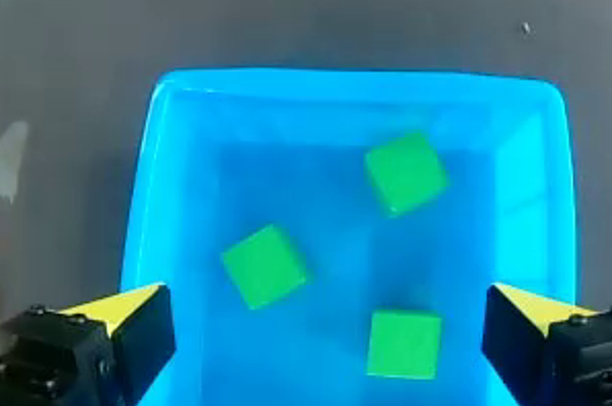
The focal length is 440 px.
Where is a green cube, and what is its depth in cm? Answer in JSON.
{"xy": [263, 265], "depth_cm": 19.0}
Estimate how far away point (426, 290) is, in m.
0.206
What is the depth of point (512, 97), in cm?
16.0
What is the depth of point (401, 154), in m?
0.189
